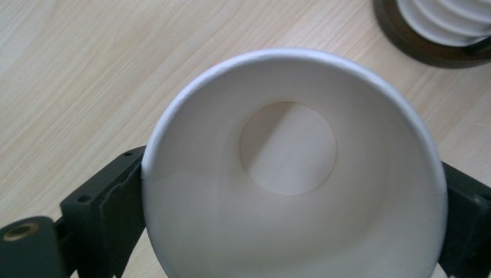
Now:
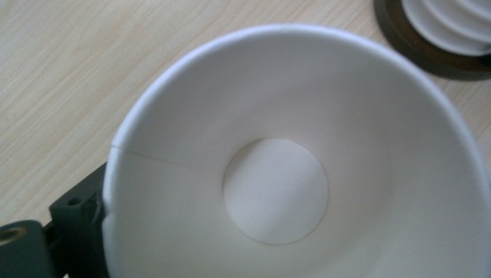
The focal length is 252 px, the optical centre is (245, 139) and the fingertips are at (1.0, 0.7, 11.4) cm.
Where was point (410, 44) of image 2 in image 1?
[403, 37]
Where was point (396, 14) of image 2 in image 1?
[391, 11]
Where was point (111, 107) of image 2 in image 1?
[145, 94]
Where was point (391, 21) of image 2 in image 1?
[387, 16]
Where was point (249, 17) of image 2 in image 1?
[262, 14]
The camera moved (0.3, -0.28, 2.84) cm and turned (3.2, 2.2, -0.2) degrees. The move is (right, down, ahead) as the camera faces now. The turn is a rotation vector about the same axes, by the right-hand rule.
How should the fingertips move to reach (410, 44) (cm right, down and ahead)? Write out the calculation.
Match in image 1: (403, 37)
Lens distortion: small
Corrected for the turn = (403, 37) rotated by (-3.2, -2.2, 0.2) degrees = (387, 56)
Parallax in x = 387 - 410 = -23 px
Pixels from centre = 387 - 245 = 142 px
Depth = (focal length * move right - pixels from centre * move ahead) / parallax = (252 * 0.3 - 142 * 2.84) / (-23) = (75.6 - 403.28) / (-23) = -327.68 / (-23) = 14.2 cm
Right of the camera = (x - centre x) * depth / focal length = (410 - 245) * 14.2 / 252 = 9.3 cm
Down from the camera = (y - centre y) * depth / focal length = (44 - 139) * 14.2 / 252 = -5.4 cm
From the fingertips = (right, down, depth) - fingertips = (9.3, -5.4, 14.2) - (1.0, 0.7, 11.4) = (8.3, -6.1, 2.8) cm
Between the fingers? no
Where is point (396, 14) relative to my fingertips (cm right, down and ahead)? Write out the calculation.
Match in image 1: (391, 11)
Lens distortion: small
Corrected for the turn = (391, 11) rotated by (-3.2, -2.2, 0.2) degrees = (375, 31)
Parallax in x = 375 - 396 = -21 px
Pixels from centre = 375 - 245 = 130 px
Depth = (focal length * move right - pixels from centre * move ahead) / parallax = (252 * 0.3 - 130 * 2.84) / (-21) = (75.6 - 369.2) / (-21) = -293.6 / (-21) = 14.0 cm
Right of the camera = (x - centre x) * depth / focal length = (396 - 245) * 14.0 / 252 = 8.4 cm
Down from the camera = (y - centre y) * depth / focal length = (14 - 139) * 14.0 / 252 = -6.9 cm
From the fingertips = (right, down, depth) - fingertips = (8.4, -6.9, 14.0) - (1.0, 0.7, 11.4) = (7.4, -7.6, 2.6) cm
Between the fingers? no
